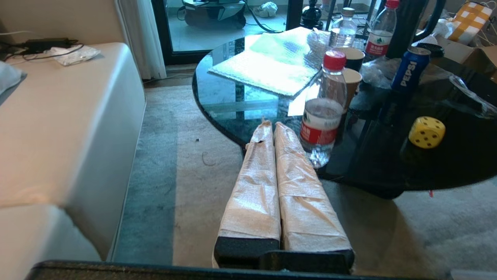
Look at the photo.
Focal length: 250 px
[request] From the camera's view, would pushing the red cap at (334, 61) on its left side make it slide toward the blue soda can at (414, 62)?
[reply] yes
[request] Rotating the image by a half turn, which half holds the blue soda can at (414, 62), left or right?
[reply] left
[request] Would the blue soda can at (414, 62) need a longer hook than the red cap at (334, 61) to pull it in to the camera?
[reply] yes
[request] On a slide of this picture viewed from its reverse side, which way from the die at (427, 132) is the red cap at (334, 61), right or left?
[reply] right
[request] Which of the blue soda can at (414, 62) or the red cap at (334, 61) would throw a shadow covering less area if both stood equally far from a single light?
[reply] the red cap
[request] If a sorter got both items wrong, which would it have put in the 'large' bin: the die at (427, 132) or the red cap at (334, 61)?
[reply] the red cap
